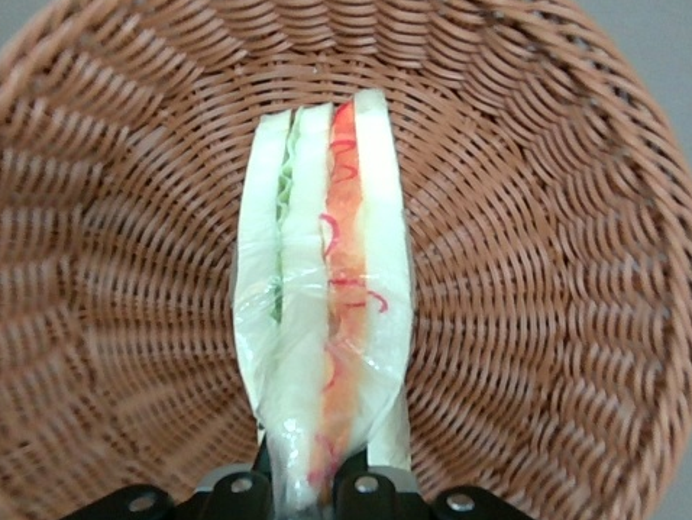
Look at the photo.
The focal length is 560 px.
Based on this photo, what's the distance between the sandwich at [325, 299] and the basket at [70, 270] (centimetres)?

approximately 15.0cm

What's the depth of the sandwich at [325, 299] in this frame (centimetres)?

approximately 15.6cm

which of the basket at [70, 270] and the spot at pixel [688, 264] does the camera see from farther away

the basket at [70, 270]

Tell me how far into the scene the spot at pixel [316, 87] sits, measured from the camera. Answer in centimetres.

approximately 23.3cm

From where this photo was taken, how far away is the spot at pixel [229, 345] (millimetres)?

approximately 251mm

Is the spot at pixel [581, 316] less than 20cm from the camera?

nope

